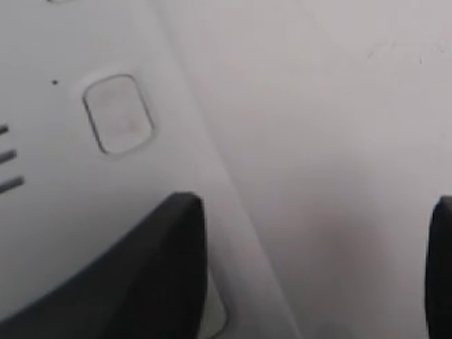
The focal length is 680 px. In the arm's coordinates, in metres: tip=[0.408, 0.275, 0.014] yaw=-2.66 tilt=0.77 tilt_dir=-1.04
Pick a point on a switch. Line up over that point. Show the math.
Switch: pixel (114, 104)
Spot straight below the gripper: (319, 302)
Error right in the picture: about -0.041 m
Error up in the picture: about 0.035 m
Picture right, in the arm's axes = (cos(yaw), sin(yaw)) = (cos(-2.66), sin(-2.66)) = (-0.886, -0.463)
Picture up, in the arm's axes = (-sin(yaw), cos(yaw)) = (0.463, -0.886)
Move = error right * picture right + error up * picture up = -0.041 * (-0.886, -0.463) + 0.035 * (0.463, -0.886) = (0.053, -0.012) m
Target = tip + move = (0.408, 0.275) + (0.053, -0.012) = (0.461, 0.263) m
Length of the move = sqrt(0.053^2 + (-0.012)^2) = 0.054 m
Lined up before moving (within 0.02 m)? 0.054 >= 0.02, so no
